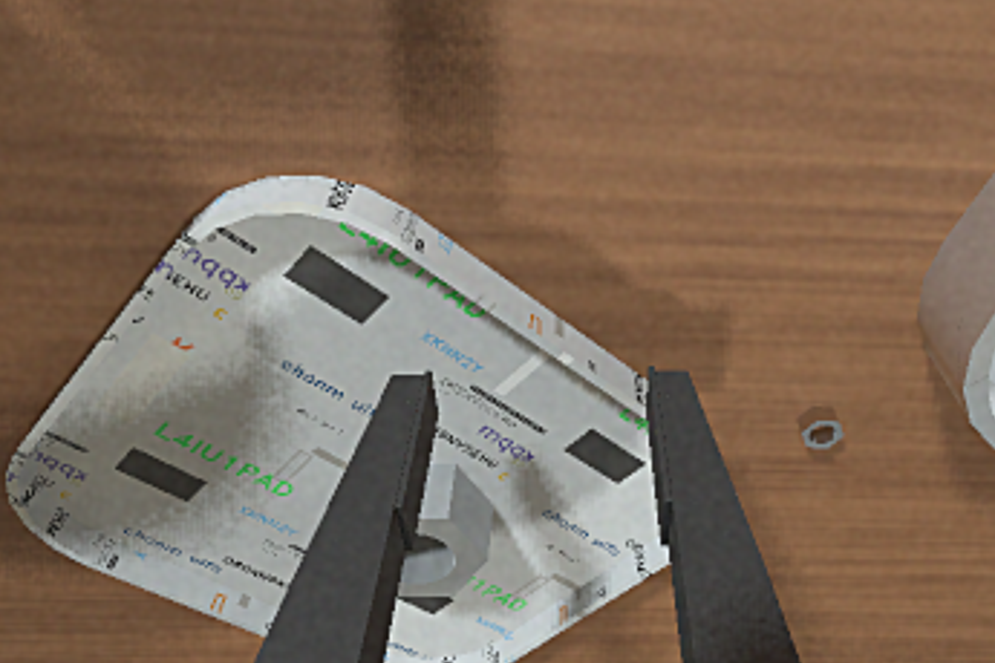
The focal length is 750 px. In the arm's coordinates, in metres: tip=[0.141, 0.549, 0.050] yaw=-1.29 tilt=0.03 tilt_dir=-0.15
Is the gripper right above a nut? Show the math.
Nut: pixel (457, 526)
Spot straight below the gripper: (543, 305)
Offset right in the picture ~ -0.022 m
Offset up in the picture ~ -0.052 m
Picture right, in the arm's axes = (cos(yaw), sin(yaw)) = (cos(-1.29), sin(-1.29)) = (0.277, -0.961)
Picture up, in the arm's axes = (-sin(yaw), cos(yaw)) = (0.961, 0.277)
Move = offset right * picture right + offset up * picture up = -0.022 * (0.277, -0.961) + (-0.052) * (0.961, 0.277) = (-0.056, 0.007) m
New position = tip + move = (0.141, 0.549) + (-0.056, 0.007) = (0.085, 0.556) m
Distance to move = sqrt((-0.056)**2 + 0.007**2) = 0.056 m
Lined up (within 0.02 m)? 0.056 >= 0.02, so no
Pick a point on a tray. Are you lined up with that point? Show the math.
Tray: pixel (286, 399)
Spot straight below the gripper: (543, 305)
Offset right in the picture ~ -0.062 m
Offset up in the picture ~ -0.024 m
Picture right, in the arm's axes = (cos(yaw), sin(yaw)) = (cos(-1.29), sin(-1.29)) = (0.277, -0.961)
Picture up, in the arm's axes = (-sin(yaw), cos(yaw)) = (0.961, 0.277)
Move = offset right * picture right + offset up * picture up = -0.062 * (0.277, -0.961) + (-0.024) * (0.961, 0.277) = (-0.040, 0.053) m
New position = tip + move = (0.141, 0.549) + (-0.040, 0.053) = (0.101, 0.602) m
Distance to move = sqrt((-0.040)**2 + 0.053**2) = 0.066 m
Lined up (within 0.02 m)? 0.066 >= 0.02, so no
